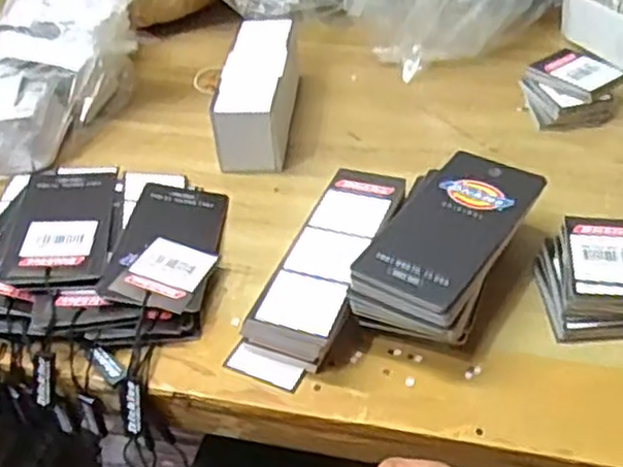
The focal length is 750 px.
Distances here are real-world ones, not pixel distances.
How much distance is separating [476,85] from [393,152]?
0.319ft

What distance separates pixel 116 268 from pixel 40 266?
0.036 meters

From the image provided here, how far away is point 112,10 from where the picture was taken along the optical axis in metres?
0.487

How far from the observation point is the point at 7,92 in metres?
0.476

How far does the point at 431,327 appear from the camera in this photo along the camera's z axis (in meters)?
0.316

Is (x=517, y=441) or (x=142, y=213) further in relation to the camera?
(x=142, y=213)

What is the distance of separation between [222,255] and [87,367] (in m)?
0.094

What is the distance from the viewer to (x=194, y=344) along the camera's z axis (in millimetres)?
358

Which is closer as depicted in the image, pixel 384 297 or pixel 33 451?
pixel 384 297

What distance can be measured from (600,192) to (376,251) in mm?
157

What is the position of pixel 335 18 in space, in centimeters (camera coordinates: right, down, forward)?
(1.9, -16.5, 57.7)

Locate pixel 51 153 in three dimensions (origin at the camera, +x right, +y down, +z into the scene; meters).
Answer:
(-0.167, -0.051, 0.480)

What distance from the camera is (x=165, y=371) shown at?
34.3cm

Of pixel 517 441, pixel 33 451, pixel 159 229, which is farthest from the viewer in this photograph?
pixel 33 451

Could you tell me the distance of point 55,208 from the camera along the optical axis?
411mm

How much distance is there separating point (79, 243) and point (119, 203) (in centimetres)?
4.6

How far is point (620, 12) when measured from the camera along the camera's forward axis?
496 millimetres

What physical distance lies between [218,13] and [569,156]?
1.061ft

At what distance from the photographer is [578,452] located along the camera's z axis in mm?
299

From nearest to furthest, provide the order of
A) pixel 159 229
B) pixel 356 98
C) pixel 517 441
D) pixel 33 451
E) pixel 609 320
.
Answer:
pixel 517 441
pixel 609 320
pixel 159 229
pixel 356 98
pixel 33 451

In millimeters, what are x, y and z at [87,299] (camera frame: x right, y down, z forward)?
(-107, 32, 357)

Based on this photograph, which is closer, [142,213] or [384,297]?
[384,297]

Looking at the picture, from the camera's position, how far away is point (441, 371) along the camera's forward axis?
33.5cm
